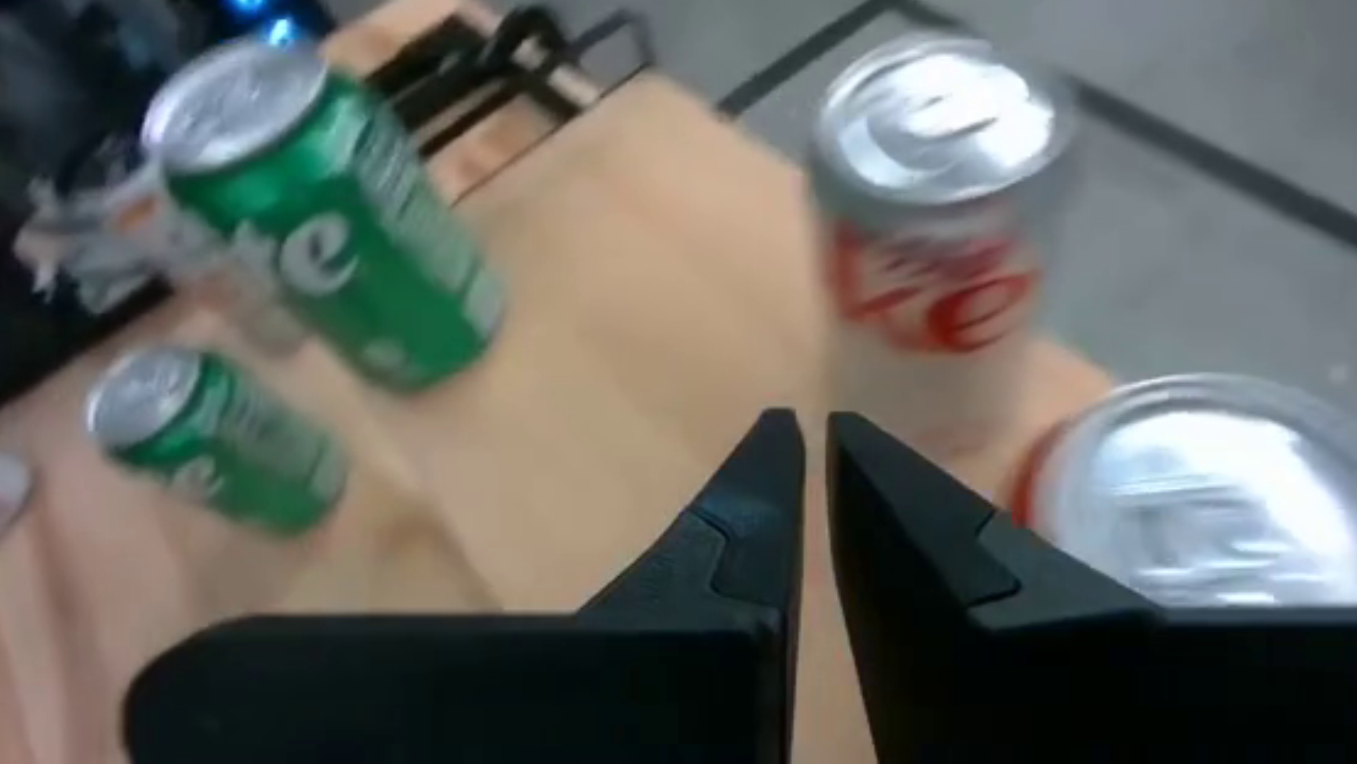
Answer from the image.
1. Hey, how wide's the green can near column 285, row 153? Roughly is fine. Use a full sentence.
A grasp on the green can near column 285, row 153 requires a jaw opening of about 0.06 m.
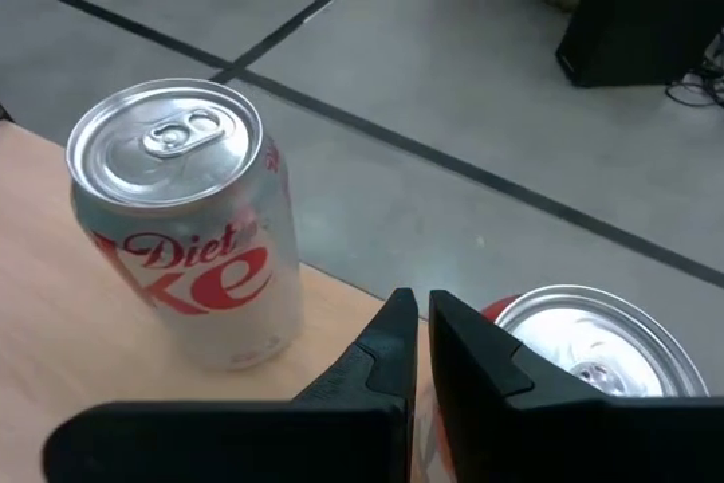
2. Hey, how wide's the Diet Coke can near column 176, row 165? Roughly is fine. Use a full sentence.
A grasp on the Diet Coke can near column 176, row 165 requires a jaw opening of about 0.06 m.
